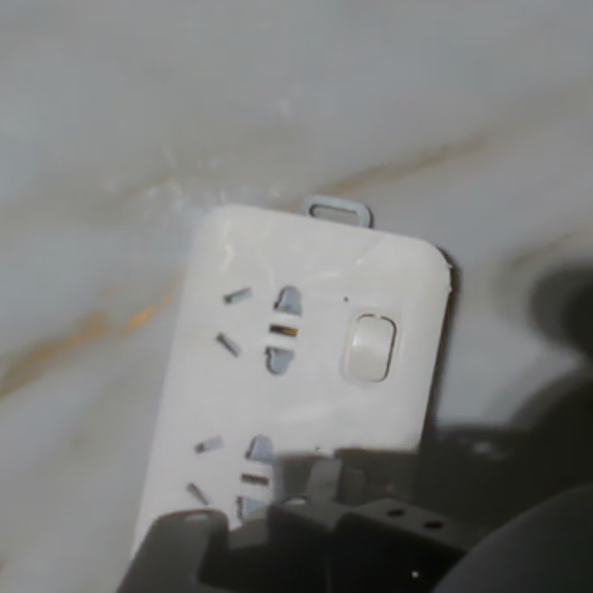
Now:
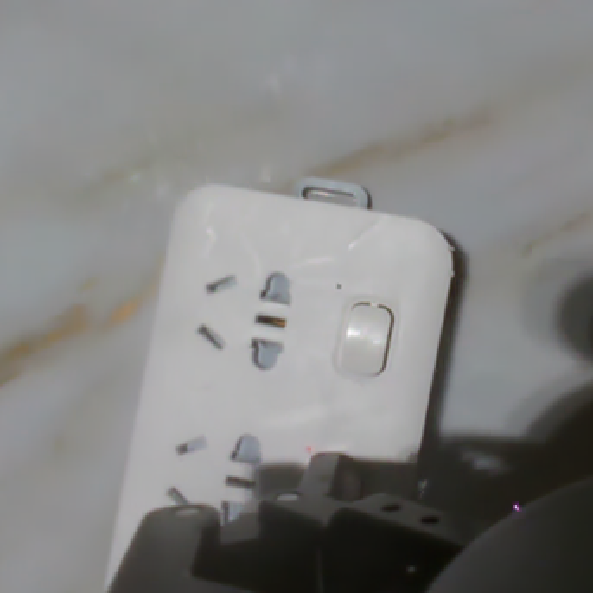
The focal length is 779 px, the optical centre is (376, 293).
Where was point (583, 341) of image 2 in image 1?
[566, 349]
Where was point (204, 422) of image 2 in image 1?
[221, 423]
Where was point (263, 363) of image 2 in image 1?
[276, 369]
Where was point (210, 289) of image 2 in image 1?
[226, 300]
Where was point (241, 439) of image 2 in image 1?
[254, 440]
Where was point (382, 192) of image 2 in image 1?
[384, 210]
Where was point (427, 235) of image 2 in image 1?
[427, 253]
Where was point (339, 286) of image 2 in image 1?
[346, 299]
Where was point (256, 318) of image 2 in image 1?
[270, 328]
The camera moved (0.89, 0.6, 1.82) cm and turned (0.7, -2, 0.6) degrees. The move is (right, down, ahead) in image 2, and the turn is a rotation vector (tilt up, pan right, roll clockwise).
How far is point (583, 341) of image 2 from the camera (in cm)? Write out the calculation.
In image 1: (566, 349)
Lens distortion: small
With the camera's turn undone = (566, 349) rotated by (-0.7, 2, -0.6) degrees = (596, 357)
Shift in y = 357 - 341 = 16 px
Pixels from centre = 357 - 293 = 64 px
Depth = (focal length * move down - pixels from centre * move ahead) / shift = (779 * 0.6 - 64 * 1.82) / 16 = (467.4 - 116.48) / 16 = 350.92 / 16 = 21.9 cm
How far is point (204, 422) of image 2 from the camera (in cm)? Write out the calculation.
In image 1: (221, 423)
Lens distortion: small
With the camera's turn undone = (221, 423) rotated by (-0.7, 2, -0.6) degrees = (250, 433)
Shift in x = 250 - 204 = 46 px
Pixels from centre = 250 - 376 = -126 px
Depth = (focal length * move right - pixels from centre * move ahead) / shift = (779 * 0.89 - (-126) * 1.82) / 46 = (693.31 - (-229.32)) / 46 = 922.63 / 46 = 20.1 cm
